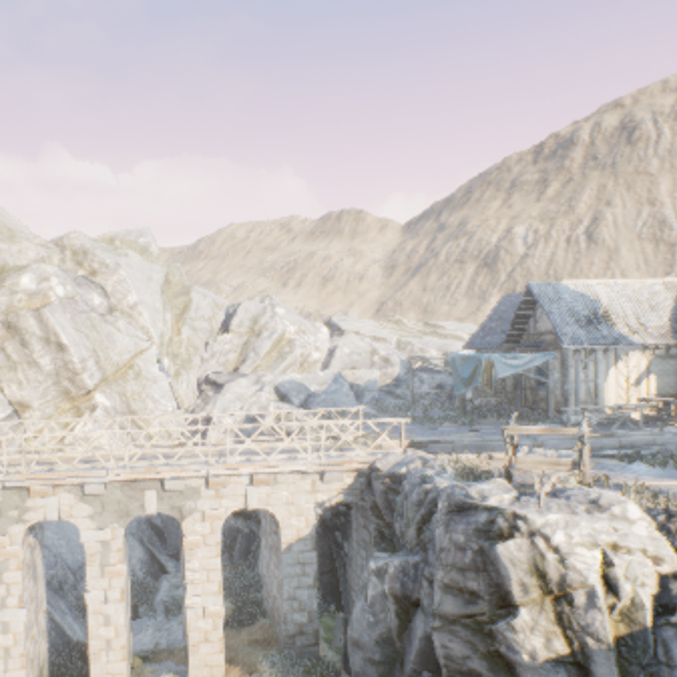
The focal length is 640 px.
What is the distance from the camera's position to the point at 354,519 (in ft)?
73.9

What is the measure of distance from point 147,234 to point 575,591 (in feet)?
124

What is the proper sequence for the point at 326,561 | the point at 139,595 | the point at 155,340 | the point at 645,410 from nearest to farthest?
the point at 326,561 < the point at 139,595 < the point at 645,410 < the point at 155,340

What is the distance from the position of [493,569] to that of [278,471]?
790 centimetres

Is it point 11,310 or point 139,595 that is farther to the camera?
point 11,310

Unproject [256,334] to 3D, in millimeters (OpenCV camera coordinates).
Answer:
(-5591, -161, 41666)

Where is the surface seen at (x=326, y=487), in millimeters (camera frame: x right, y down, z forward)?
(-497, 4717, 20190)

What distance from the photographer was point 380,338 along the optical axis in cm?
5415

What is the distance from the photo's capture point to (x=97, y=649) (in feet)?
59.0

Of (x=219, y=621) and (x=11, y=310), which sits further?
(x=11, y=310)

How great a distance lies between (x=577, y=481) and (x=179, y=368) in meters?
28.5

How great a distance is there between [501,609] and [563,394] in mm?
18876

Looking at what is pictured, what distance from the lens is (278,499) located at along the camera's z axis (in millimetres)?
19736

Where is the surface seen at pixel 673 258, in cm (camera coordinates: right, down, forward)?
(4014, -946, 8908)

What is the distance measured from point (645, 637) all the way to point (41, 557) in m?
17.9

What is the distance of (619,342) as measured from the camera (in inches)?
1201

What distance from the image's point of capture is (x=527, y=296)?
32.7 metres

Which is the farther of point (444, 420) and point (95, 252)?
point (95, 252)

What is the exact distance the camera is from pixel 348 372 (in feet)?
139

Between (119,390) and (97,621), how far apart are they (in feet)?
59.9

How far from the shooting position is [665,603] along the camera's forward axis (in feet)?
38.8

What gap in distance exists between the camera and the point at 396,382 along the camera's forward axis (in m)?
42.7

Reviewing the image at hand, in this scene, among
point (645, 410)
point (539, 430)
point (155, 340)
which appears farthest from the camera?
point (155, 340)
